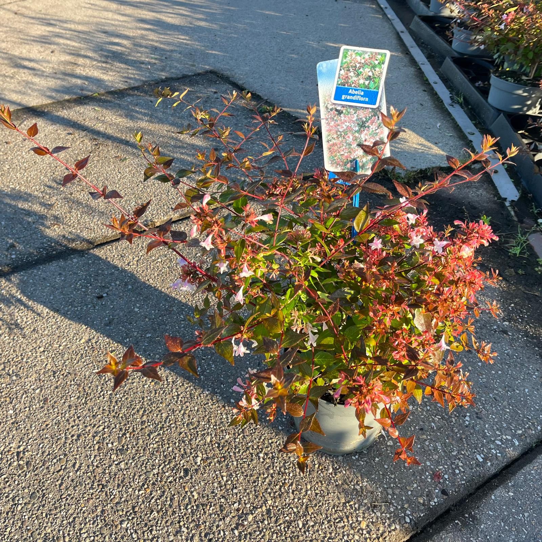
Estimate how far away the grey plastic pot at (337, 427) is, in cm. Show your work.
Endpoints: (315, 414), (377, 437)
Real size ≈ 26.2 cm
Size in the image = √((377 − 315)² + (437 − 414)²) = 66 px
Focal length ≈ 470 px
Distance = focal length × real size ÷ size in the image = 470 × 26.2 ÷ 66 = 186.6 cm
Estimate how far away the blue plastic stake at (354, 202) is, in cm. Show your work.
Endpoints: (355, 160), (354, 236)
Real size ≈ 32.4 cm
Size in the image = √((355 − 354)² + (236 − 160)²) = 76 px
Distance = focal length × real size ÷ size in the image = 470 × 32.4 ÷ 76 = 200.4 cm
